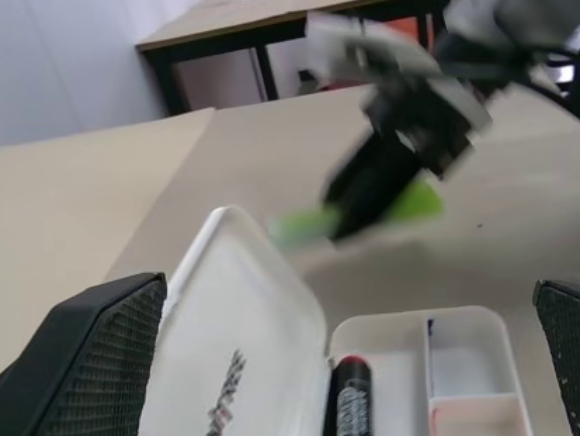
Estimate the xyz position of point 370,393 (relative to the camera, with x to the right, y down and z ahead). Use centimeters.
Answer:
(3.6, 8.0, 24.5)

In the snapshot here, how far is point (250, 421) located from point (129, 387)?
12.5 cm

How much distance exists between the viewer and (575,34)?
0.930 ft

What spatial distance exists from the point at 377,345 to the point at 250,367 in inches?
3.57

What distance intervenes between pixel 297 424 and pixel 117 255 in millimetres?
263

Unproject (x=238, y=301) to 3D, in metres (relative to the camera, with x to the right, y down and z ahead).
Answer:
(-0.021, 0.035, 0.229)

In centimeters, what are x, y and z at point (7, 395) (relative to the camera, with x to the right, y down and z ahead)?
(-3.1, 2.0, 6.1)

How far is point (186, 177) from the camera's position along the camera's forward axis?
551 mm

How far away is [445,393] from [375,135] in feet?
0.476

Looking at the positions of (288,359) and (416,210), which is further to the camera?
(416,210)

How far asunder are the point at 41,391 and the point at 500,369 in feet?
0.748

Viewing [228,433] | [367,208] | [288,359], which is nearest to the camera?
[228,433]

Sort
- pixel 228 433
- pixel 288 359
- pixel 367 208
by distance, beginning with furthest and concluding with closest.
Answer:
pixel 367 208 → pixel 288 359 → pixel 228 433

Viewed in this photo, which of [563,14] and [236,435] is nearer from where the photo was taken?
[236,435]

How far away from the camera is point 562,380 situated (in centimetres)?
9.0

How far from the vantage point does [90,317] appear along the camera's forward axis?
74 mm

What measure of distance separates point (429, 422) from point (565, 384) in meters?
0.154

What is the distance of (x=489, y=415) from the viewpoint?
0.223 metres

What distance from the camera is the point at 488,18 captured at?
0.939ft

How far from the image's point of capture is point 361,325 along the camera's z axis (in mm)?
284

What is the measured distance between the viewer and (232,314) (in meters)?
0.221

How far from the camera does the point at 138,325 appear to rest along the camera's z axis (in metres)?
0.088
